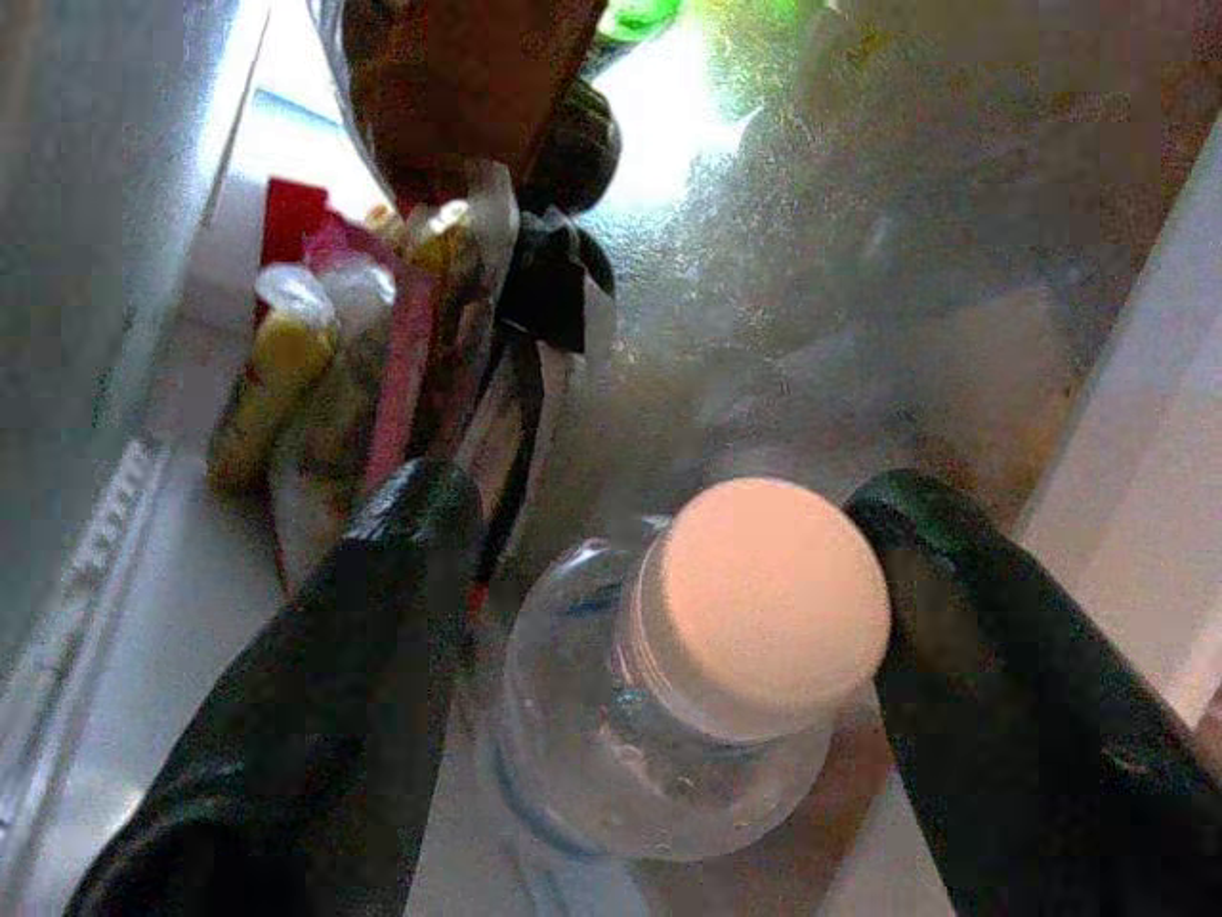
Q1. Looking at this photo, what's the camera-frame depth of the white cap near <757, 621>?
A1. Roughly 8.1 cm.

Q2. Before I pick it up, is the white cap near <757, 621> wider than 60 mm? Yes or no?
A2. No.

